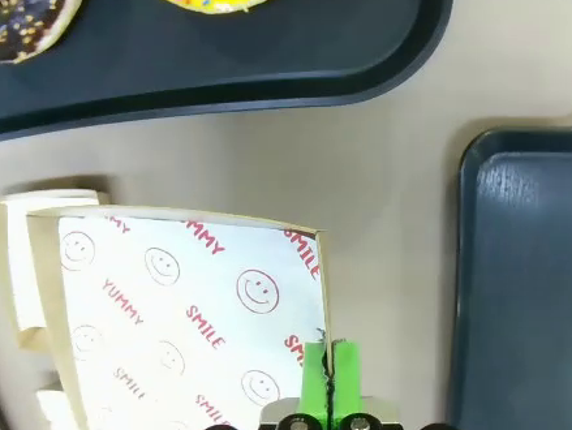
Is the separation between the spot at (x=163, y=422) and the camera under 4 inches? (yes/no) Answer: No.
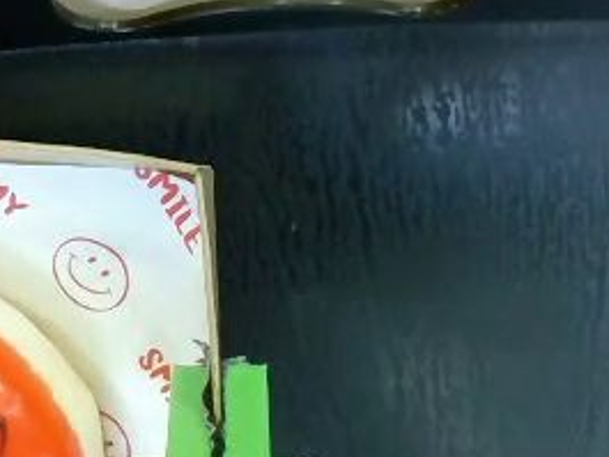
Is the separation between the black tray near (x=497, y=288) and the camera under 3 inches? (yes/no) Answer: No.
